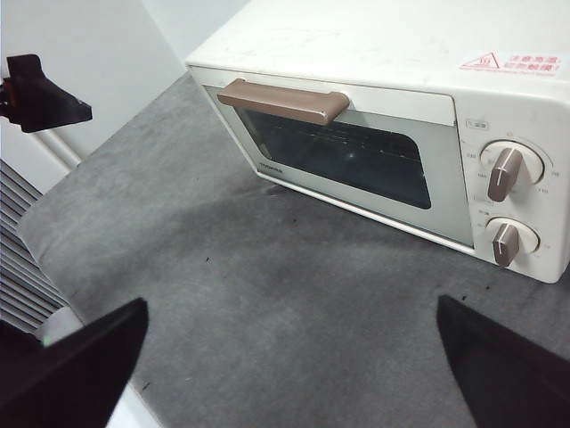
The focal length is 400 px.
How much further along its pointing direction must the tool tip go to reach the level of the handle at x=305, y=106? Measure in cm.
about 20.7 centimetres

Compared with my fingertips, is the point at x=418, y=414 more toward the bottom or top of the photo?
bottom

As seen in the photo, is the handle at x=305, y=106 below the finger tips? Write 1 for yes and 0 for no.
0

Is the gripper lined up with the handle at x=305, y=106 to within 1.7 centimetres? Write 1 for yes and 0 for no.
0

